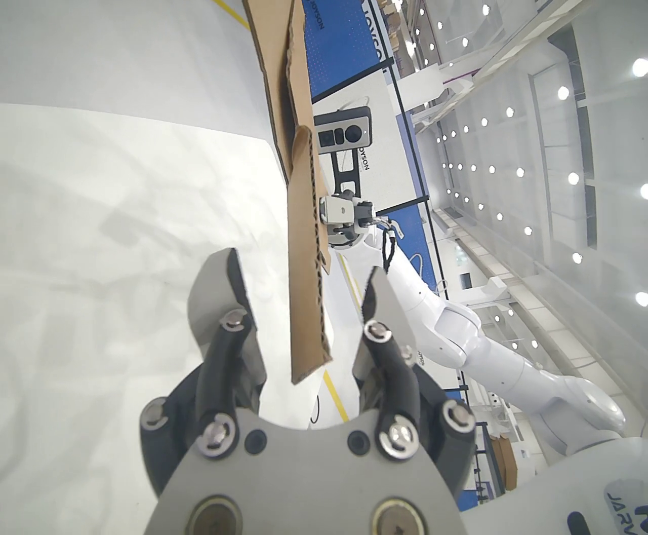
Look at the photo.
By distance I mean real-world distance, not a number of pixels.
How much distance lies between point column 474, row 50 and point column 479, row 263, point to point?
4411 mm

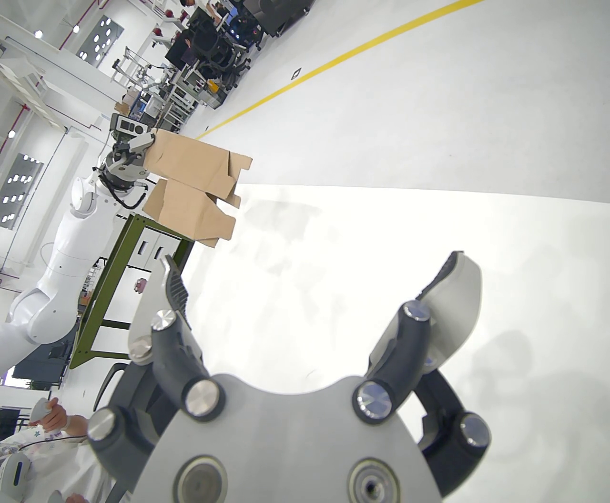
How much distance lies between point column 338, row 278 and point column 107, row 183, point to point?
484 mm

